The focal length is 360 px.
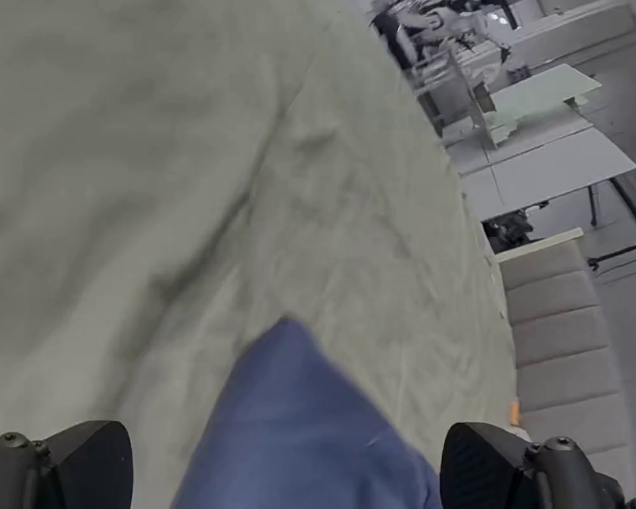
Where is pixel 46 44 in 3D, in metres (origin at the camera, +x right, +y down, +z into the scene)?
(-0.104, -0.084, 0.100)

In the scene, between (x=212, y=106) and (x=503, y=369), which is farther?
(x=503, y=369)

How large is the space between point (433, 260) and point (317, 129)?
0.830ft

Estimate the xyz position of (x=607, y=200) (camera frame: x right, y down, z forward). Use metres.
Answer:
(2.529, -0.475, 2.523)

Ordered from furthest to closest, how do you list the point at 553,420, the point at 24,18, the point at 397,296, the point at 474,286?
1. the point at 553,420
2. the point at 474,286
3. the point at 397,296
4. the point at 24,18

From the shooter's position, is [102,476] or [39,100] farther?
[39,100]

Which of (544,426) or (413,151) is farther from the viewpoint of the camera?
(544,426)

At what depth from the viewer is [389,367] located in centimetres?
27.3

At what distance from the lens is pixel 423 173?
56.1 cm

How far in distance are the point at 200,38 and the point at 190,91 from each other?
47 millimetres

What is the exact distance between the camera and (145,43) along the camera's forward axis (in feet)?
0.487

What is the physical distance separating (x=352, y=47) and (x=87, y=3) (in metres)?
0.424

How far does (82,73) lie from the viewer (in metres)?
0.115

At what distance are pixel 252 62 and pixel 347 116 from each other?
14.4 cm

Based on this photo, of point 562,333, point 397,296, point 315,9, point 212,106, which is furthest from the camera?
point 562,333

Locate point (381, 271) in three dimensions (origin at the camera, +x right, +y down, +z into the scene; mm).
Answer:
(54, 15, 307)

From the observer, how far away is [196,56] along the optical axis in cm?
17.9

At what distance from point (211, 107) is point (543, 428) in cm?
118.3

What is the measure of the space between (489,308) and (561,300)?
2.128 ft

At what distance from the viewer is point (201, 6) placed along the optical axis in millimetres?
195

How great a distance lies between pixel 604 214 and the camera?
2.417 metres

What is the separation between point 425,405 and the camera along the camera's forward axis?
12.43 inches

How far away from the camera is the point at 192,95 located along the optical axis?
171 mm
